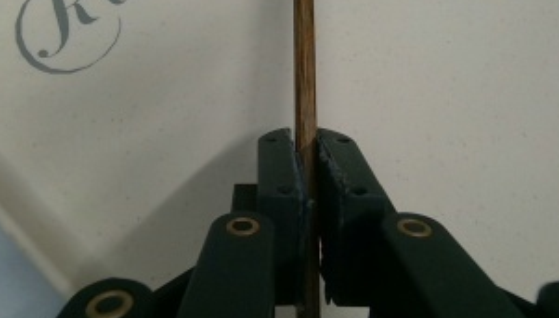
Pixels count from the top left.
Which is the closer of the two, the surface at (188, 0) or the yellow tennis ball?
The camera can't see the yellow tennis ball from here.
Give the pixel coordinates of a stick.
(303, 26)
